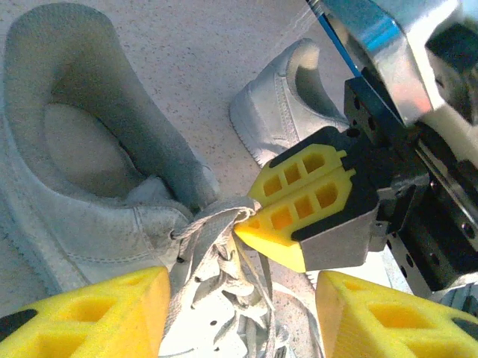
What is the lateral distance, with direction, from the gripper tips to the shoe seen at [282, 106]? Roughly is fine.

From here, 4 cm to the right.

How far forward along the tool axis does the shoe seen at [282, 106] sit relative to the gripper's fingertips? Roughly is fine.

Around 22 cm forward.

